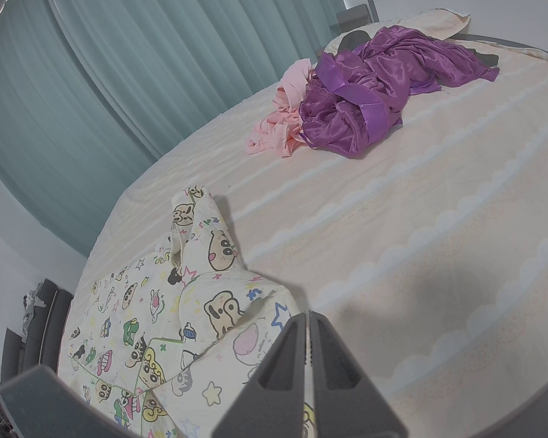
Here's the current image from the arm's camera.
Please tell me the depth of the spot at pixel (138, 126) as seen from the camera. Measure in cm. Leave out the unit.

117.1

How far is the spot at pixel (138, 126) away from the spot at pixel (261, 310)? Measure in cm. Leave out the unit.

159.3

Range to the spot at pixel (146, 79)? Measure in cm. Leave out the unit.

99.0

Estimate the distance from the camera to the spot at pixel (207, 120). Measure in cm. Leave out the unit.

127.8

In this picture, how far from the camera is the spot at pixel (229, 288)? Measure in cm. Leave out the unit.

15.6

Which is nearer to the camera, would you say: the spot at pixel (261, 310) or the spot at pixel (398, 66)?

spot at pixel (261, 310)

